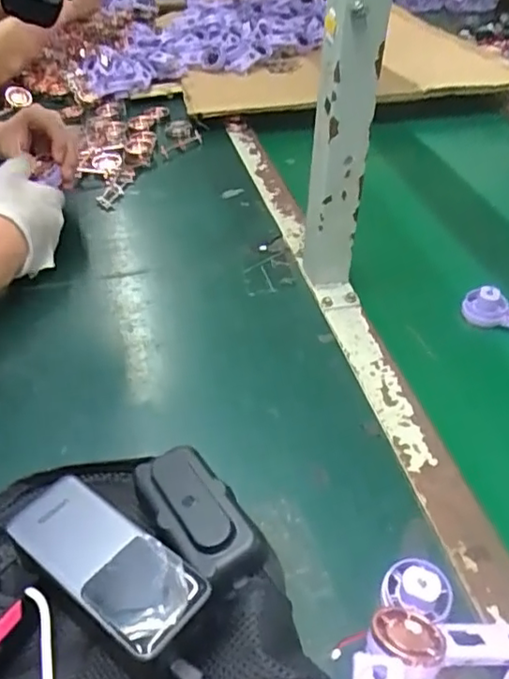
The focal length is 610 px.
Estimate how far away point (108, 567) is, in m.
0.338
